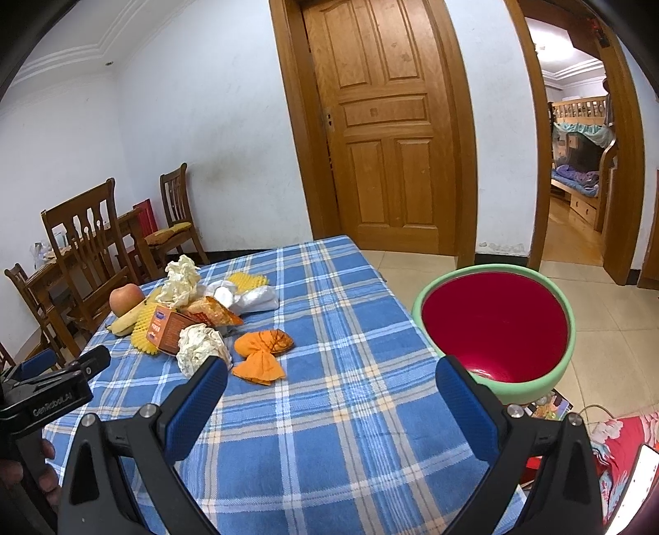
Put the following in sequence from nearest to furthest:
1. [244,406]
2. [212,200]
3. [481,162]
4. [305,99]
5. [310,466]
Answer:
[310,466] → [244,406] → [481,162] → [305,99] → [212,200]

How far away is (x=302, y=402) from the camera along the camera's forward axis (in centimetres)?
20.2

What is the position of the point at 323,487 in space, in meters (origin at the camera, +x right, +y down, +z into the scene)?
(-0.004, 0.139, 0.133)

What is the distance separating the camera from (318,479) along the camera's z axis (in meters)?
0.14

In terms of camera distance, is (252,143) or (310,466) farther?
(252,143)

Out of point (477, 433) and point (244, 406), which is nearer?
point (477, 433)

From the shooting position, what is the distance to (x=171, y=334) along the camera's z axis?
253 millimetres

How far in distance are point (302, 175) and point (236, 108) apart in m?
0.67

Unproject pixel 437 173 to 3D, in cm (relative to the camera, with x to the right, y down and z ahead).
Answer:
(63.0, -66.6, 128.8)

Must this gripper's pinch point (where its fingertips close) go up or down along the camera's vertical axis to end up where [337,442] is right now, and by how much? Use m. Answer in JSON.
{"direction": "down", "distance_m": 0.081}

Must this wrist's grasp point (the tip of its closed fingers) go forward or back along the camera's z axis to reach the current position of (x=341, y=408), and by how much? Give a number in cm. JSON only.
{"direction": "forward", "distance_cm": 6.3}

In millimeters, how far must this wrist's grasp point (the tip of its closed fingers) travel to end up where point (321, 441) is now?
91

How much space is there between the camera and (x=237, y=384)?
0.744 feet

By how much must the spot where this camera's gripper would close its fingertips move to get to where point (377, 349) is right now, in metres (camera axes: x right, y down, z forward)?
(0.046, 0.026, 0.115)

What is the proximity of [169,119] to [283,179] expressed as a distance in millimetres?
1241

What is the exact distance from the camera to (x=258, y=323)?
0.31 m

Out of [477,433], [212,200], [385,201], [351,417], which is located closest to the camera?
[477,433]

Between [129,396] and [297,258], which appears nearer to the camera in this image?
[129,396]

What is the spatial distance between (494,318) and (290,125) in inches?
54.89

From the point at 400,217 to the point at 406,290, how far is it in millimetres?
532

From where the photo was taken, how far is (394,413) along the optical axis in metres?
0.18

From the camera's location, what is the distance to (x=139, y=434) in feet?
0.16

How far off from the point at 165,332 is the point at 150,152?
237.2 cm

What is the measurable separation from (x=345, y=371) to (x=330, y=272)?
203mm

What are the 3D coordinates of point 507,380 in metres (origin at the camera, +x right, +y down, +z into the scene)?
(0.356, 0.191, 0.391)

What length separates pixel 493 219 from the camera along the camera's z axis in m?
1.11

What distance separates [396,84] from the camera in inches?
42.40
